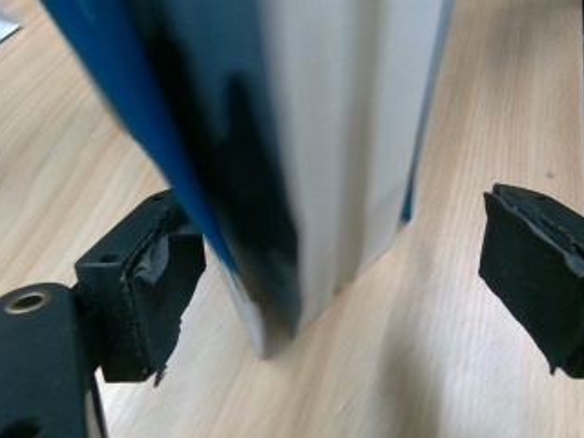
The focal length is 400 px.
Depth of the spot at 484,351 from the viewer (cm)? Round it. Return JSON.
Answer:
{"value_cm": 13}
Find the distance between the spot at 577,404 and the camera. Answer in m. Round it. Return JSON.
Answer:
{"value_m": 0.12}
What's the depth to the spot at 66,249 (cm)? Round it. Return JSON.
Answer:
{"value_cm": 17}
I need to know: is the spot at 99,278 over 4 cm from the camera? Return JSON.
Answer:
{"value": true}
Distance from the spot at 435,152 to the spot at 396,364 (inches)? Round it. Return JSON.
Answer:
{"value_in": 4}
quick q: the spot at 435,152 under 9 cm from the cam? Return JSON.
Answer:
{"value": false}
